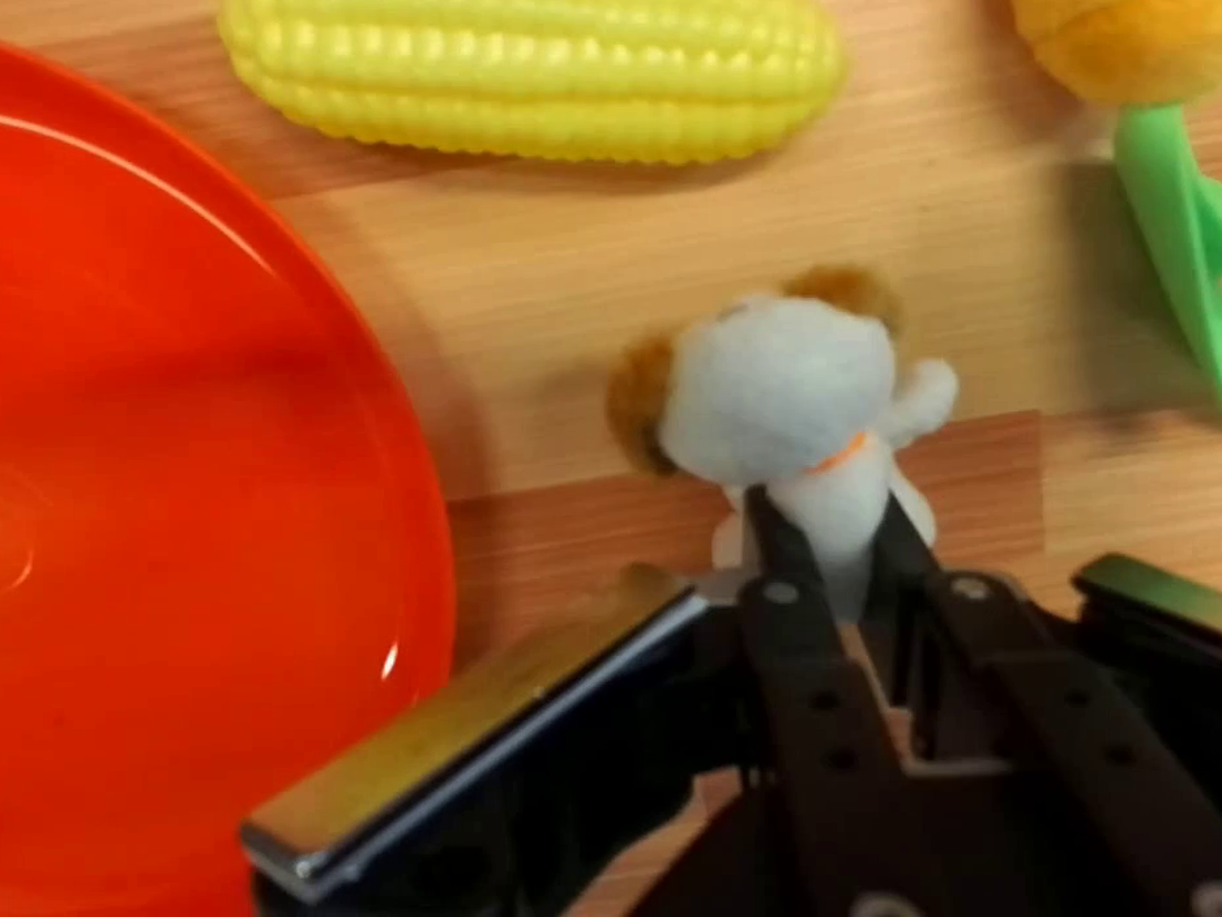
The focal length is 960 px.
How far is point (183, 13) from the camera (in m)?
0.158
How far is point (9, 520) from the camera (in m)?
0.183
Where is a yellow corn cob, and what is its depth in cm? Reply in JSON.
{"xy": [637, 69], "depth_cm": 14.0}
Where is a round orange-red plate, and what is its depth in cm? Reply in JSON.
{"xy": [144, 595], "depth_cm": 18.7}
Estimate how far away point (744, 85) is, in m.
0.143
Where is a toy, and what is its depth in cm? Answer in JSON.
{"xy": [753, 399], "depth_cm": 14.4}
